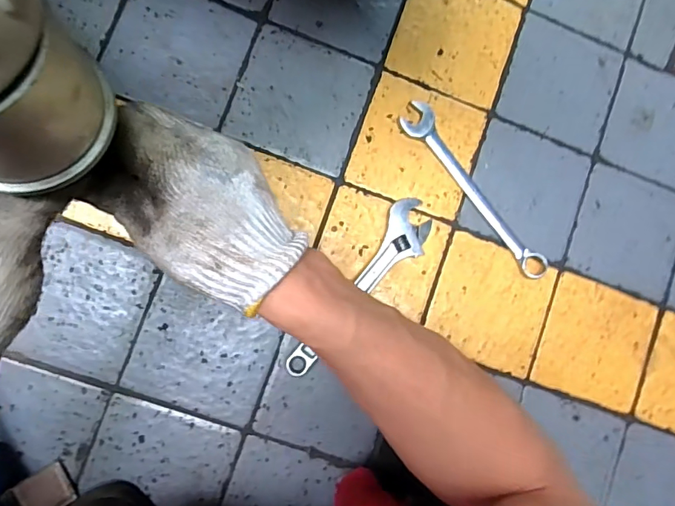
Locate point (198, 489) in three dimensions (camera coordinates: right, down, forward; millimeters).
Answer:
(-156, 265, 528)

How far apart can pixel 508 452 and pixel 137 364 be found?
40.1cm

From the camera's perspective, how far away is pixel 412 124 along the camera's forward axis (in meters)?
0.578

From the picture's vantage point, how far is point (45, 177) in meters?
0.201

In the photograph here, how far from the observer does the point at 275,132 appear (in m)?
0.559

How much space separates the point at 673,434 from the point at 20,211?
74.1 cm

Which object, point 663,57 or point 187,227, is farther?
point 663,57

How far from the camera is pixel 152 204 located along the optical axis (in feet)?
0.878

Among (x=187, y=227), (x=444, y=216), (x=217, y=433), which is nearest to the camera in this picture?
(x=187, y=227)

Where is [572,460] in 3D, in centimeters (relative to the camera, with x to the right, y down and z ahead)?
(29.5, 26.0, 59.0)

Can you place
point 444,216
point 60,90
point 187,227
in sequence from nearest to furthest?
point 60,90, point 187,227, point 444,216

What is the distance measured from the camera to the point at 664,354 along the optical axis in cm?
60.7

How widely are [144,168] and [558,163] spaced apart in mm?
532

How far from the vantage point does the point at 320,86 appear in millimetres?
570

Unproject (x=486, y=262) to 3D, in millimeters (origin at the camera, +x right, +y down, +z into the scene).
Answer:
(186, 12, 588)

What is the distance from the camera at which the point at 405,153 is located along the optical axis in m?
0.580

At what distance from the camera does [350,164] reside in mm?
571

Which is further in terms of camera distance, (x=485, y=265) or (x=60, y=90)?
(x=485, y=265)

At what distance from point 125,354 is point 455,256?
0.403 metres

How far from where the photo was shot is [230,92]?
55.5 centimetres

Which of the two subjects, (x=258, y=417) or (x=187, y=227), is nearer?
(x=187, y=227)

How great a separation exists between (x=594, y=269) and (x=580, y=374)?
13.6 centimetres

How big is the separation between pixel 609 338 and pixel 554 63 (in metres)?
0.361
